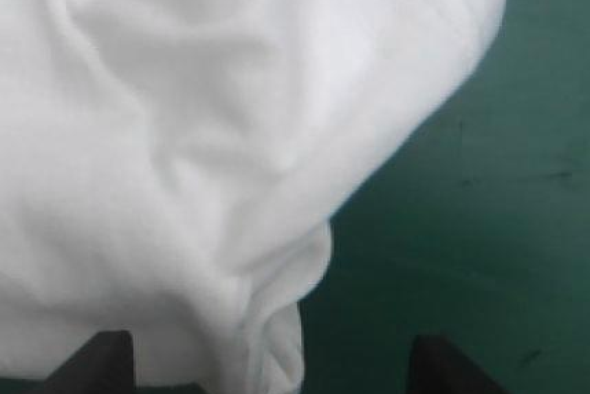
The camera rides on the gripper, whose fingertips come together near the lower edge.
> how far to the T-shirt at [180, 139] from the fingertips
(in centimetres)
about 4.7 cm
